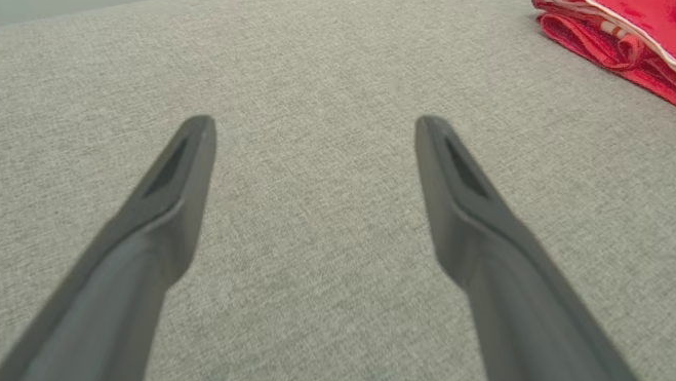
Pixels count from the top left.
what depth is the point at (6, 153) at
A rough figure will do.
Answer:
202mm.
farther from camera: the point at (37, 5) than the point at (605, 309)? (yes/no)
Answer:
Yes.
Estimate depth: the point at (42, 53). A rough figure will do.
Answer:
265mm.
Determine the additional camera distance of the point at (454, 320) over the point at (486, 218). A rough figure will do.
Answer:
97mm.
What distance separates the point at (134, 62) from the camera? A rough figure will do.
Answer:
263mm.
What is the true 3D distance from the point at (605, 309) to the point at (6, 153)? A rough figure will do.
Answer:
243mm.
